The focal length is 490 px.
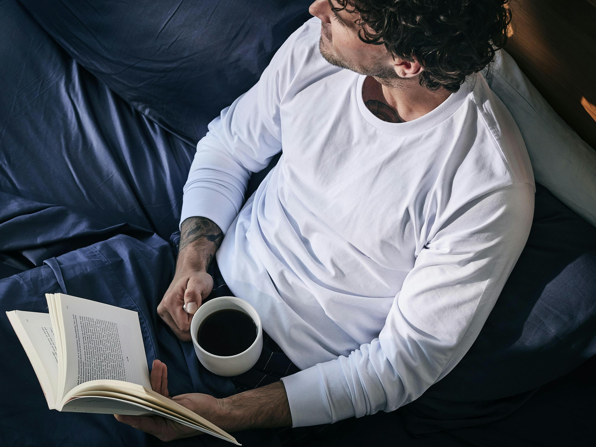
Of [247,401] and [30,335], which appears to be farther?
[247,401]

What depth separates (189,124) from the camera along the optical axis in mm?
1389

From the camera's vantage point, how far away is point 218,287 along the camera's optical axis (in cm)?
113

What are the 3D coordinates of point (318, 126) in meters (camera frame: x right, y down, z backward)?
(0.04, -0.20, -1.02)

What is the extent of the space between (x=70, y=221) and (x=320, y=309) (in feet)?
2.10

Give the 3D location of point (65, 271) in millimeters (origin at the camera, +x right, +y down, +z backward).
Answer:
(-486, 100, -1015)

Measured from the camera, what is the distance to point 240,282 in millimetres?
1086

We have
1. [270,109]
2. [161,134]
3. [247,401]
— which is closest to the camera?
[247,401]

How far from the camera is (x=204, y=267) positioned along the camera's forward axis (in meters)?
1.11

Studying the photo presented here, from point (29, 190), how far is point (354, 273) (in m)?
0.89

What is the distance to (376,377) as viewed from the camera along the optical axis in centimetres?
90

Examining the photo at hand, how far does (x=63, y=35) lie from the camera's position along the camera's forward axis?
1465 millimetres

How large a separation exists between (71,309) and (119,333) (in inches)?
4.1

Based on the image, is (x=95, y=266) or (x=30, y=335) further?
(x=95, y=266)

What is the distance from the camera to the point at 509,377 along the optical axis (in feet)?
2.97

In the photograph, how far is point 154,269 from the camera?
111cm

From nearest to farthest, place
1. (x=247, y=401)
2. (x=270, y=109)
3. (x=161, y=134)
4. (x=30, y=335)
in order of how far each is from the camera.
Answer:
(x=30, y=335) < (x=247, y=401) < (x=270, y=109) < (x=161, y=134)

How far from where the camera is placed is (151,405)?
0.69m

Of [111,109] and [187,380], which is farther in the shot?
[111,109]

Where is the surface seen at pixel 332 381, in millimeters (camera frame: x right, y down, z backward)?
(65, 297, -918)

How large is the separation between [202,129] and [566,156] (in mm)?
924

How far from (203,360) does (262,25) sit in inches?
32.3

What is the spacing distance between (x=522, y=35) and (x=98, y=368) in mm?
970
